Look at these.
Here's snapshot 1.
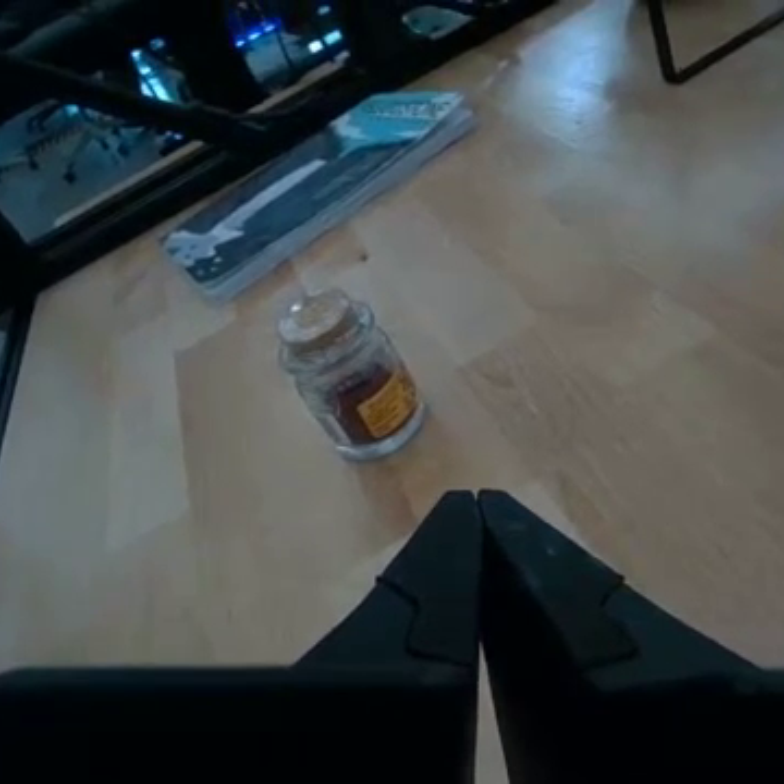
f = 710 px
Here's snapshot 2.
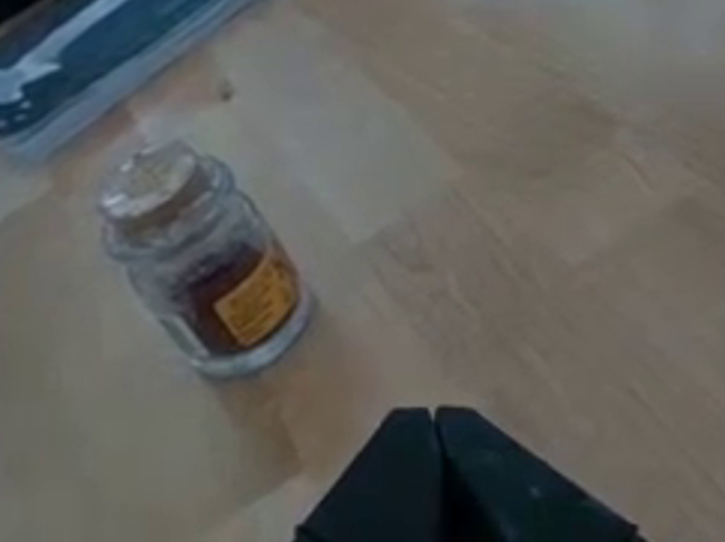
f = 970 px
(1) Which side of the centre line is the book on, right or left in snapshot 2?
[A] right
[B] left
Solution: [B] left
